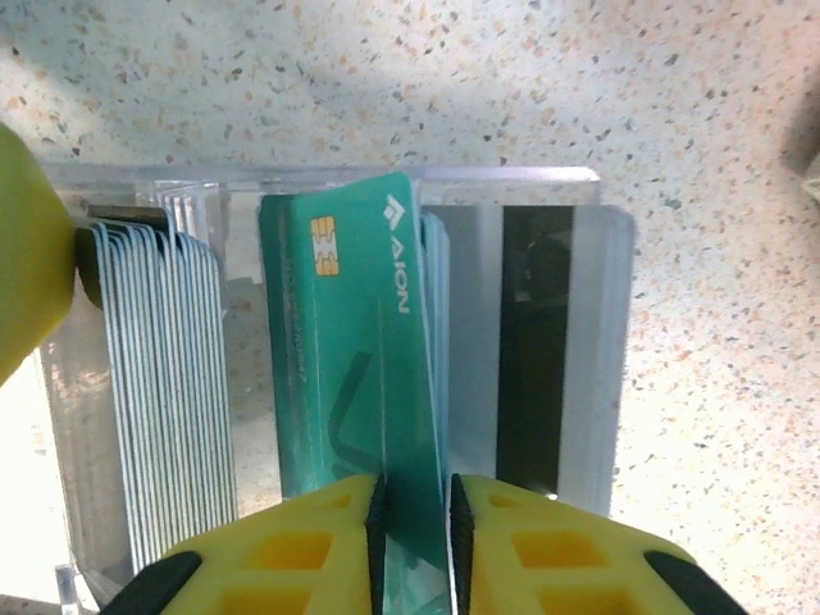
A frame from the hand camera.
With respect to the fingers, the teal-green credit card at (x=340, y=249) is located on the left.
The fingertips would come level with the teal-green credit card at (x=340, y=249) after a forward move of 2 cm.
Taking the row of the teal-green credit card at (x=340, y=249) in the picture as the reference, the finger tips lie below it.
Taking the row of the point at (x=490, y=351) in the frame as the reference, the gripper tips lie below it.
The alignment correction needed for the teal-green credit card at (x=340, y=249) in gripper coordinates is 1 cm left and 4 cm up.
